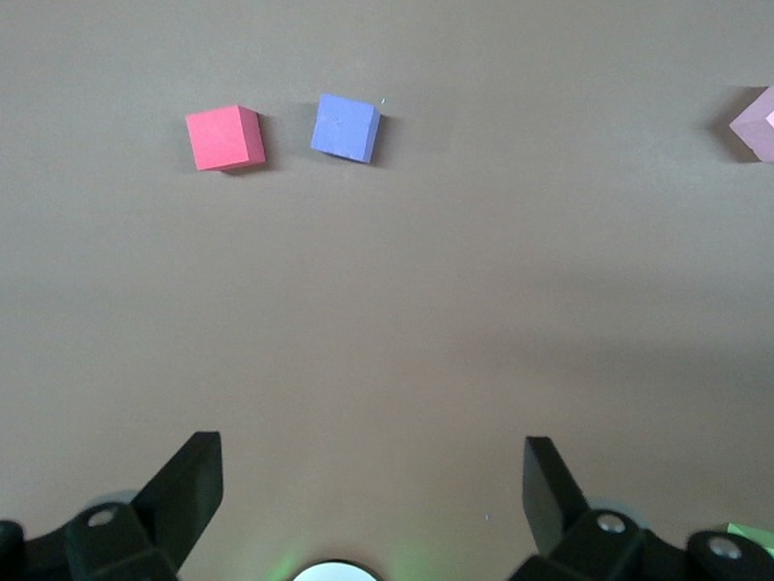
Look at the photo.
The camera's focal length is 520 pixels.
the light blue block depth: 0.541 m.
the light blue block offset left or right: Left 0.053 m.
